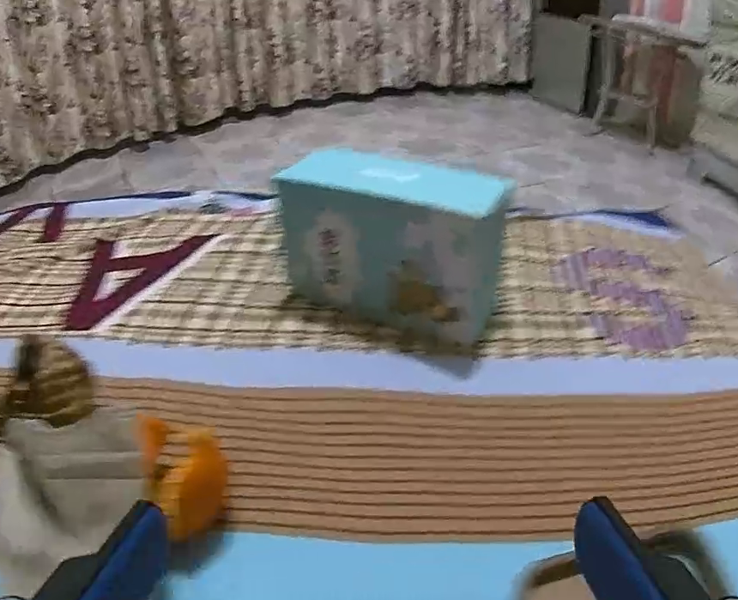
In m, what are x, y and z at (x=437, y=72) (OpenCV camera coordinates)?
(0.351, -1.190, 2.568)

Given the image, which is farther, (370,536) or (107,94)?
(107,94)

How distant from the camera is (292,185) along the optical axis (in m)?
0.251

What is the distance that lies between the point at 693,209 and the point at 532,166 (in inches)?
23.51

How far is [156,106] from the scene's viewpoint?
6.643 feet

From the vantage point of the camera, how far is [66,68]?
1.747m

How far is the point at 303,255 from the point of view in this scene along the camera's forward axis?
269mm

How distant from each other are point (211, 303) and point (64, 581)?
0.711 feet

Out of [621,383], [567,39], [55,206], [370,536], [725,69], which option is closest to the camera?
[370,536]

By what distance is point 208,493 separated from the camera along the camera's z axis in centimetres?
15.5

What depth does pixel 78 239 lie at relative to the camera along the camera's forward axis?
0.349 metres

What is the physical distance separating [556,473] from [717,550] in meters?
0.073

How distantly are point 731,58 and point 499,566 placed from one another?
211.4cm

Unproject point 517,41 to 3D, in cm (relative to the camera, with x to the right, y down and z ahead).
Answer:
(81.1, -144.1, 259.8)

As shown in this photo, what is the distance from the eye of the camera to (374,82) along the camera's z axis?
2478 mm

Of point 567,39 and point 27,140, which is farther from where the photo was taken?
point 567,39

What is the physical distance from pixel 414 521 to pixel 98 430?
108mm

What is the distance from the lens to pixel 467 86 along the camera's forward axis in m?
2.674

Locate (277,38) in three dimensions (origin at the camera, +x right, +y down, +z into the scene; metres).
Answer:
(-0.403, -1.180, 2.146)

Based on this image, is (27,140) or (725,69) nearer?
(725,69)

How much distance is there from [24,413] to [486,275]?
0.673 ft

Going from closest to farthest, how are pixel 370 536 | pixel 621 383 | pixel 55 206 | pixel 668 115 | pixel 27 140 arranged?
pixel 370 536, pixel 621 383, pixel 55 206, pixel 27 140, pixel 668 115

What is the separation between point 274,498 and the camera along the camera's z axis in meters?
0.179
